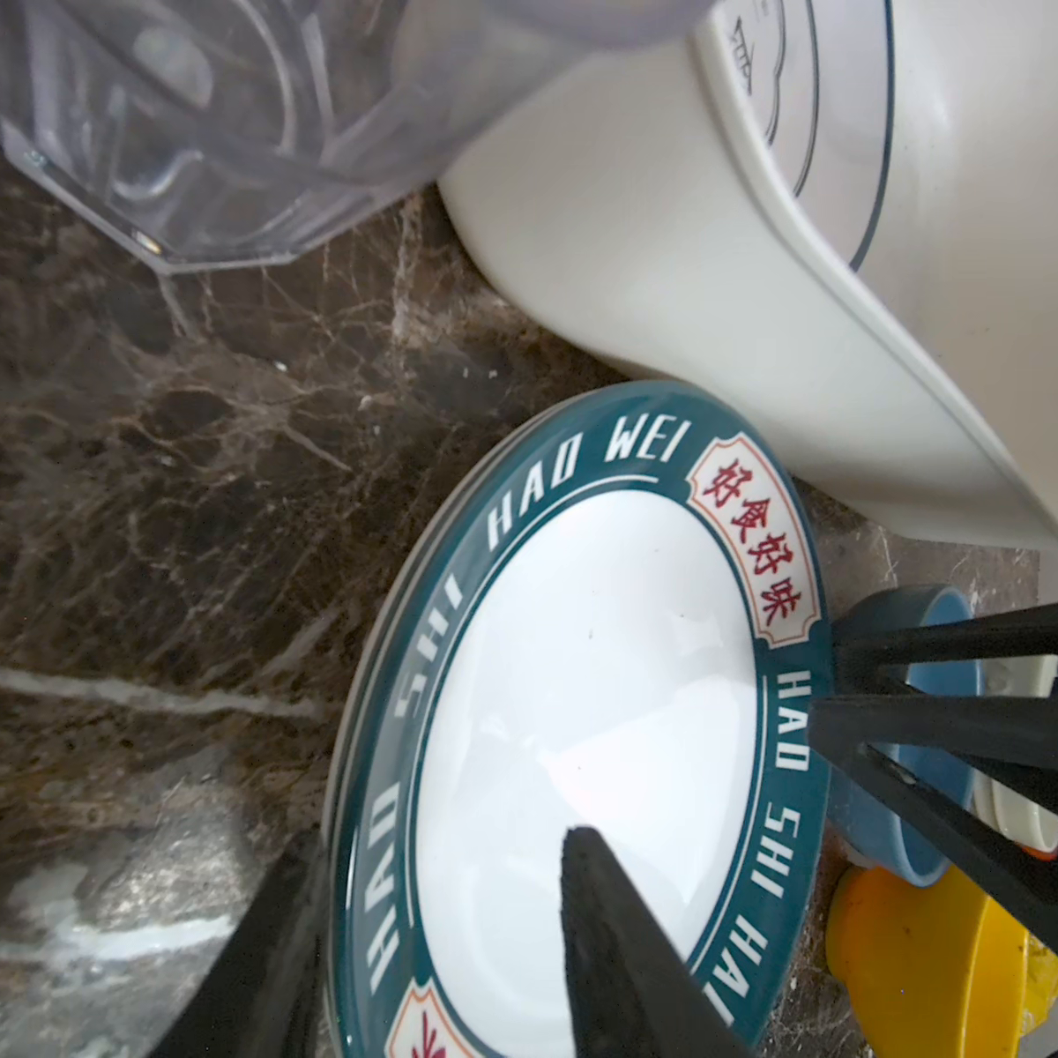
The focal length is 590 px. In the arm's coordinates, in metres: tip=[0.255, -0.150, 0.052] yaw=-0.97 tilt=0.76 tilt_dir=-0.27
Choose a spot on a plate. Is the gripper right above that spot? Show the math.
Plate: pixel (594, 674)
Going straight down, the gripper lands at: (386, 832)
Gap right in the picture ≈ 0.079 m
Gap up in the picture ≈ 0.013 m
Picture right, in the arm's axes = (cos(yaw), sin(yaw)) = (cos(-0.97), sin(-0.97)) = (0.565, -0.825)
Picture up, in the arm's axes = (-sin(yaw), cos(yaw)) = (0.825, 0.565)
Move = gap right · picture right + gap up · picture up = 0.079 · (0.565, -0.825) + 0.013 · (0.825, 0.565) = (0.055, -0.058) m
New position = tip + move = (0.255, -0.150) + (0.055, -0.058) = (0.310, -0.208) m
Distance to move = √(0.055² + (-0.058)²) = 0.080 m
Lined up (within 0.02 m)? 0.080 ≥ 0.02, so no
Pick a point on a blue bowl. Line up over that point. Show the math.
Blue bowl: pixel (888, 843)
Going straight down, the gripper lands at: (386, 832)
Gap right in the picture ≈ 0.216 m
Gap up in the picture ≈ -0.062 m
Picture right, in the arm's axes = (cos(yaw), sin(yaw)) = (cos(-0.97), sin(-0.97)) = (0.565, -0.825)
Picture up, in the arm's axes = (-sin(yaw), cos(yaw)) = (0.825, 0.565)
Move = gap right · picture right + gap up · picture up = 0.216 · (0.565, -0.825) + (-0.062) · (0.825, 0.565) = (0.071, -0.213) m
New position = tip + move = (0.255, -0.150) + (0.071, -0.213) = (0.326, -0.363) m
Distance to move = √(0.071² + (-0.213)²) = 0.225 m
Lined up before the move (within 0.02 m)? 0.225 ≥ 0.02, so no
